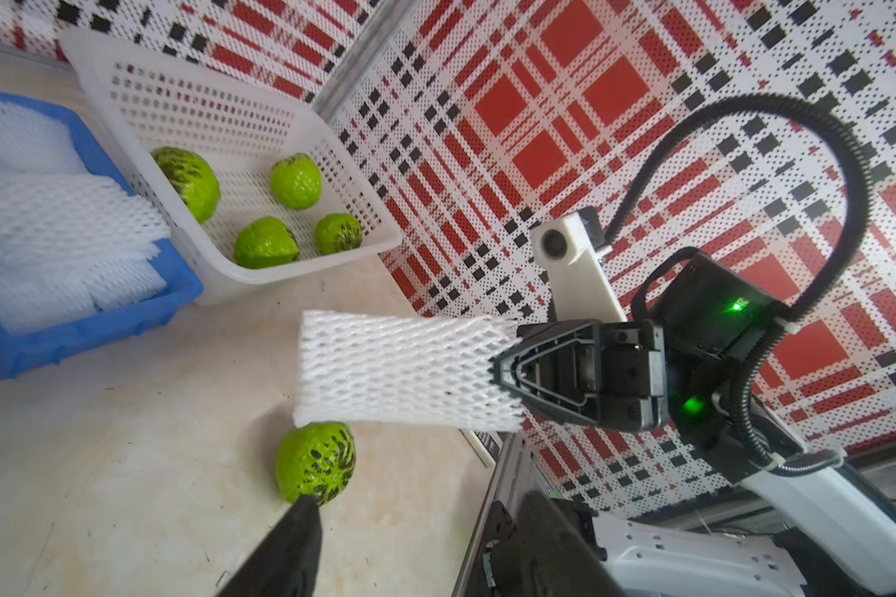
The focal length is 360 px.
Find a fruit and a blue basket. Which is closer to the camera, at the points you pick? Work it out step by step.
Fruit: at (316, 455), depth ≈ 30.8 cm
Blue basket: at (4, 352), depth ≈ 21.4 cm
Compare the depths: 21.4 < 30.8
Answer: blue basket
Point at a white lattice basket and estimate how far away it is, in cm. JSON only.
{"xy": [159, 101], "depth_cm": 37.9}
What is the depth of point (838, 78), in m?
0.468
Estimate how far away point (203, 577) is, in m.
0.260
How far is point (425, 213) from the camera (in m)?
0.726
